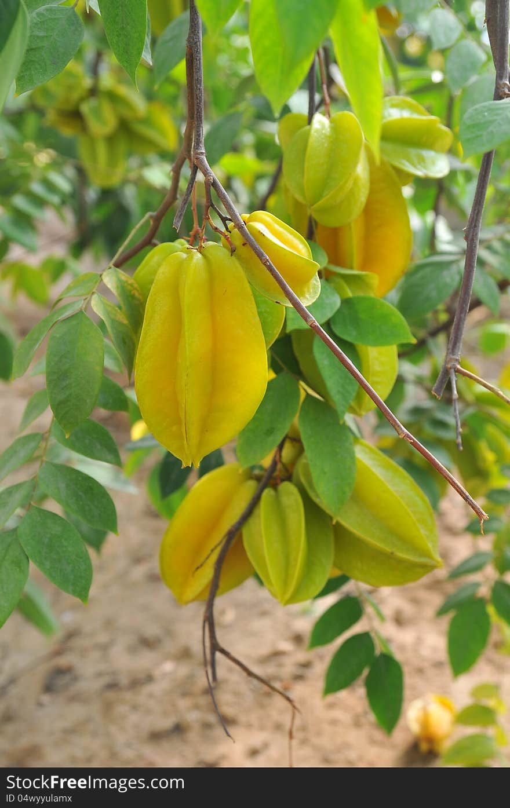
**Question:** Give an estimate of the distance between the green leaf seen at (73,369) and the yellow fruit on branch seen at (200,353).
**Answer:** About 79 mm, straight-line.

**Question:** open gripper how much for the yellow fruit on branch seen at (200,353)?
**Answer:** That'd be about 57 mm.

**Question:** gripper aperture needed for the green leaf seen at (73,369)?
**Answer:** Close to 27 mm.

**Question:** Can you estimate how long the green leaf seen at (73,369) is?
**Answer:** It comes to about 60 mm.

**Question:** Report the longest visible dimension of the yellow fruit on branch seen at (200,353).
**Answer:** It's about 98 mm long.

